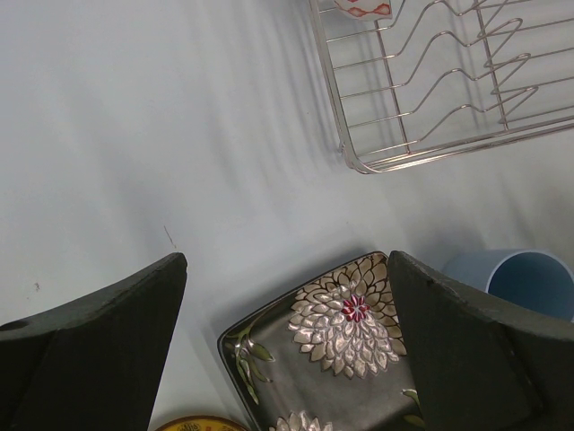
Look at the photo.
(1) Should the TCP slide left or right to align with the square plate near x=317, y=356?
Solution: right
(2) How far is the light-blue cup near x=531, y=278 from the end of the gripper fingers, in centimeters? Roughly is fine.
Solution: about 28 cm
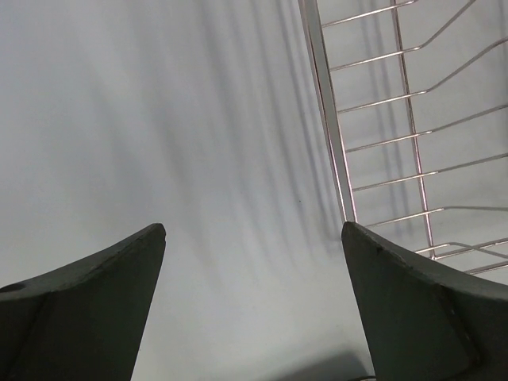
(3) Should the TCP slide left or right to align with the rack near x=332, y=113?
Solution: right
